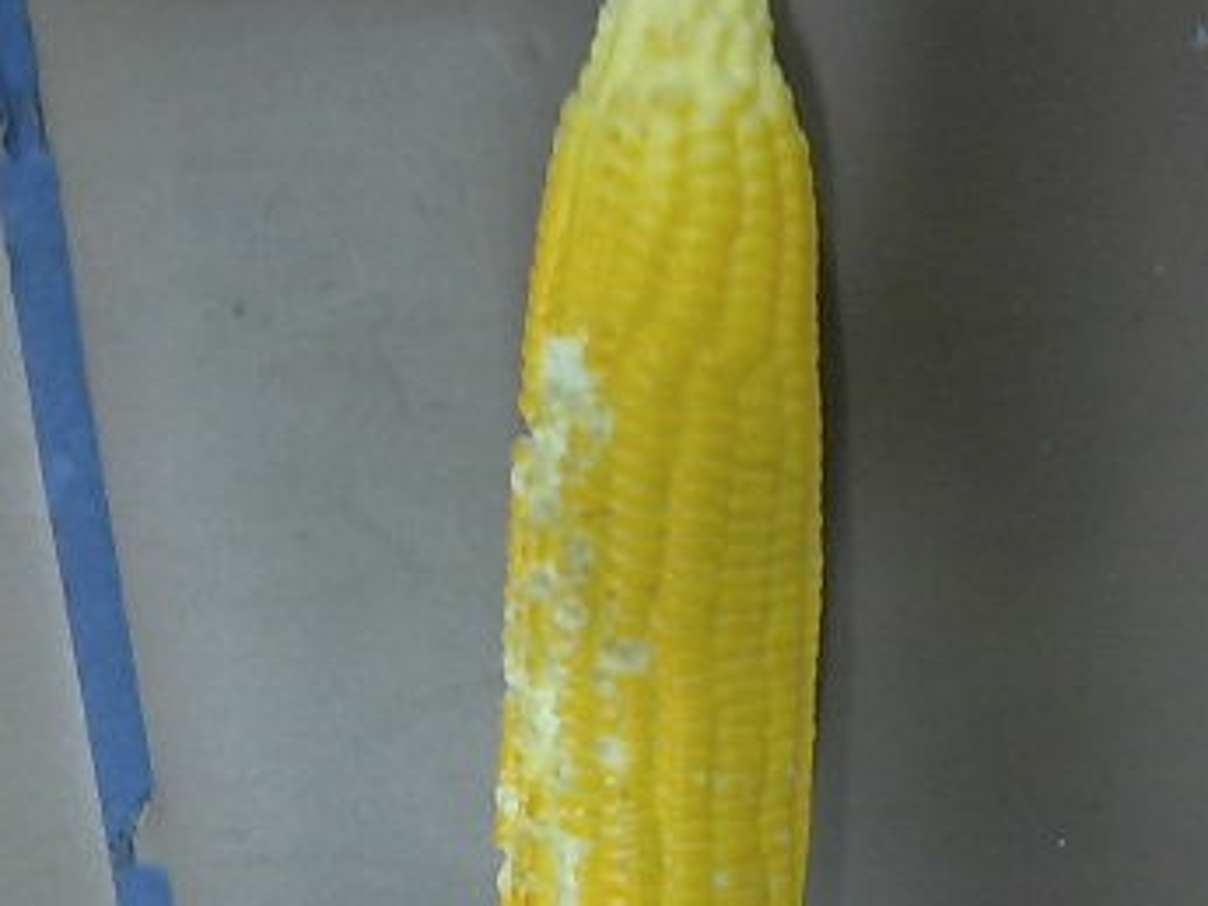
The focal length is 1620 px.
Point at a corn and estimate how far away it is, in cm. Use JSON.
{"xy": [663, 603], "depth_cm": 24.2}
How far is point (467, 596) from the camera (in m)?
0.29
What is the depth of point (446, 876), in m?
0.30
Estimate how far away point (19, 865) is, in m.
0.30
